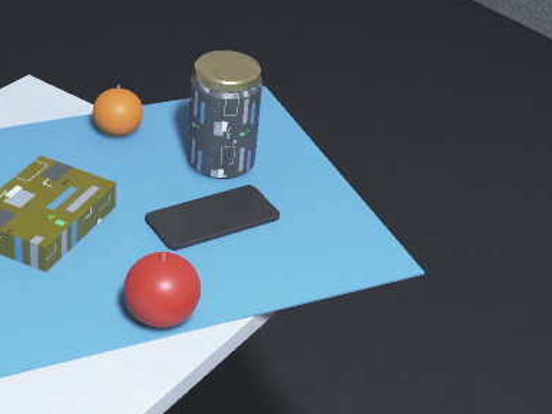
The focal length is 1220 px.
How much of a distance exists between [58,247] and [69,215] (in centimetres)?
4.1

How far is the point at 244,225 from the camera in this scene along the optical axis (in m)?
1.40

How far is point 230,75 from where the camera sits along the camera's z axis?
1412 millimetres

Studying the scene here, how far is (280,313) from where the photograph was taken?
2.62m

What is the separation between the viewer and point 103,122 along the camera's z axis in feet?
4.94

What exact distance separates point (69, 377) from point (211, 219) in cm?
28.6

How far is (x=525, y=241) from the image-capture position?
2.91 metres

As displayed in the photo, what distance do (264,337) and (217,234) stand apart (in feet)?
3.95

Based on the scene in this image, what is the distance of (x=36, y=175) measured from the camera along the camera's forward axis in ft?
4.57

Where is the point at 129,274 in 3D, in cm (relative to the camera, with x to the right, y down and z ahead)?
(-14.6, 6.7, 123.2)

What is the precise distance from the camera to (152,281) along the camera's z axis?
1.21 m

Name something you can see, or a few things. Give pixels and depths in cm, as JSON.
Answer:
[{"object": "box", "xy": [40, 212], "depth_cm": 133.7}, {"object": "phone", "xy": [211, 217], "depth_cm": 140.2}, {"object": "jar", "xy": [224, 113], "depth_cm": 141.9}]

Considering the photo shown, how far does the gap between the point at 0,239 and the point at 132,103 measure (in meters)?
0.28

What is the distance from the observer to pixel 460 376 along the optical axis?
2.51m

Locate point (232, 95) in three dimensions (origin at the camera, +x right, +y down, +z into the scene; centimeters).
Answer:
(-5.0, -12.9, 140.9)
